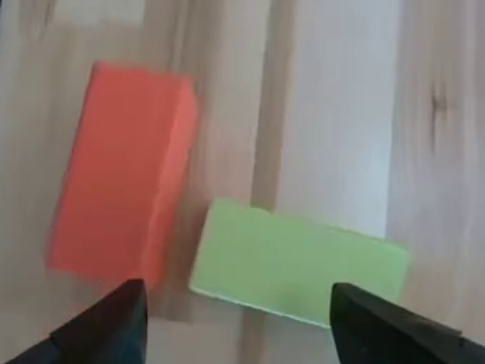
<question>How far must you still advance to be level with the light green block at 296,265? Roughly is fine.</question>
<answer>Roughly 2 cm ahead of the tips.</answer>
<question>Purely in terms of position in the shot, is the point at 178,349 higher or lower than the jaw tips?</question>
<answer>The point at 178,349 is lower in the shot.</answer>
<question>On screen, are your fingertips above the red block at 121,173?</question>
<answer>No.</answer>
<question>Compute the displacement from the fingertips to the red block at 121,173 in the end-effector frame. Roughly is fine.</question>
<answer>To get to the red block at 121,173: 3 cm left, 3 cm up and 2 cm forward.</answer>
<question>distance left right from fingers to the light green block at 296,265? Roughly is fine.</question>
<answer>My estimate is 2 cm right.</answer>
